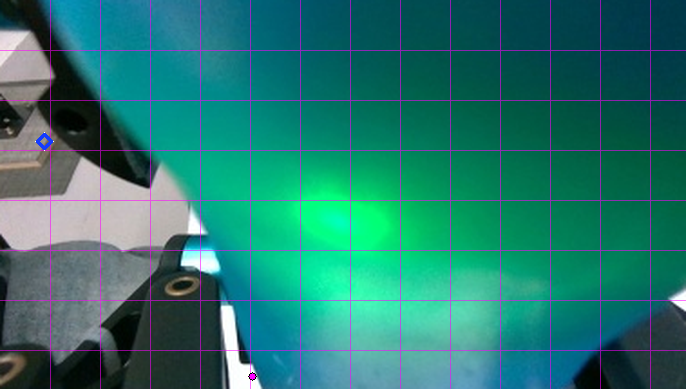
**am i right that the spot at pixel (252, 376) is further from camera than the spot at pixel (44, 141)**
no

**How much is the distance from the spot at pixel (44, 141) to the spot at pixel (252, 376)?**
Going straight from the spot at pixel (44, 141) to the spot at pixel (252, 376) covers 1270 millimetres.

